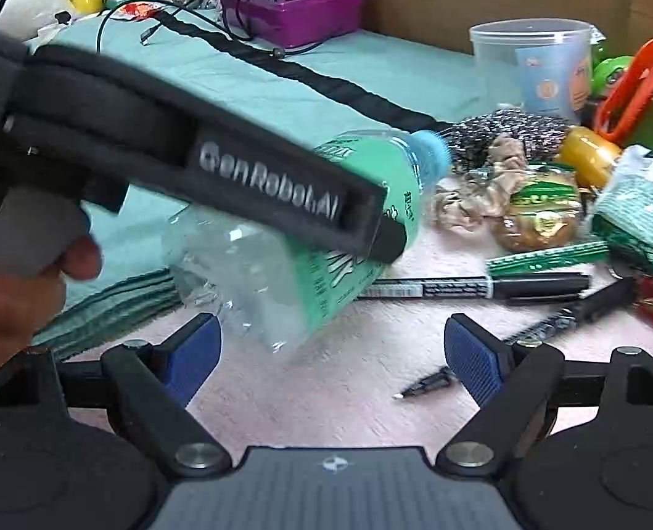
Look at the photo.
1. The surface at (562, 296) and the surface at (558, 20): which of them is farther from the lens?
the surface at (558, 20)
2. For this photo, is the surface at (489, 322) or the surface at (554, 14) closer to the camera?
the surface at (489, 322)
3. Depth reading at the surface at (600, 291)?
19.7 cm
